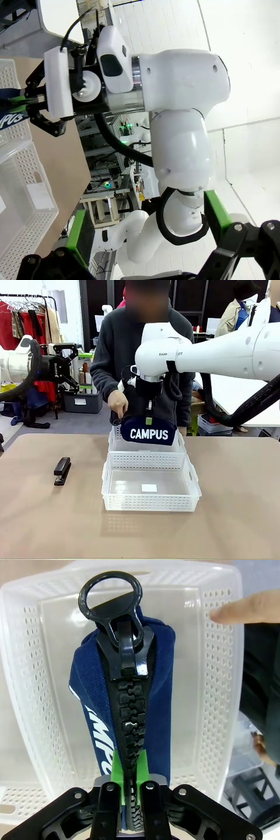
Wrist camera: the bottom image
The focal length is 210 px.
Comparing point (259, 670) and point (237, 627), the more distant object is point (259, 670).
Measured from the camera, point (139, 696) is 11.0 cm away.
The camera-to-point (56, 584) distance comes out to 16.0 cm.
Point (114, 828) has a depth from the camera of 7.2 cm.
